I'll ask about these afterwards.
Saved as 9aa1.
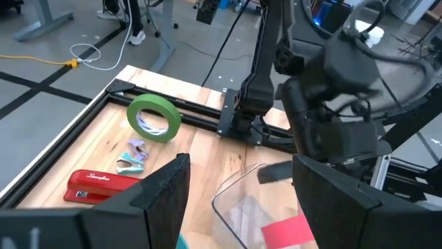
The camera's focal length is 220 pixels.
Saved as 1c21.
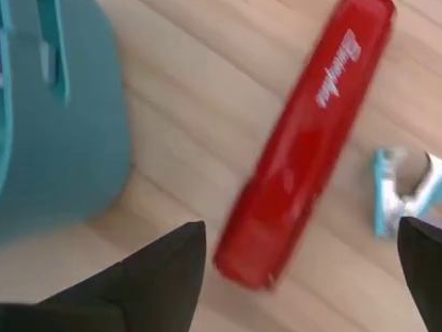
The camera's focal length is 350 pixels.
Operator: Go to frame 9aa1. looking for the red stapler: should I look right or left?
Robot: Left
